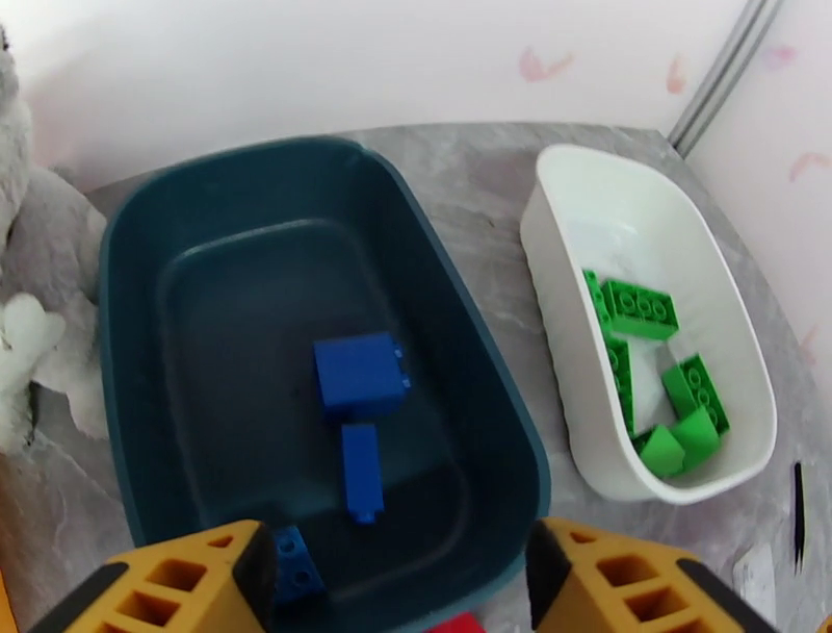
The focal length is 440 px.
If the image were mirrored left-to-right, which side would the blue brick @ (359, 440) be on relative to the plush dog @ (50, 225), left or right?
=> left
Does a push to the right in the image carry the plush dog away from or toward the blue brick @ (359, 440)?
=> toward
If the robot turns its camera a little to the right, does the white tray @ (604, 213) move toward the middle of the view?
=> yes
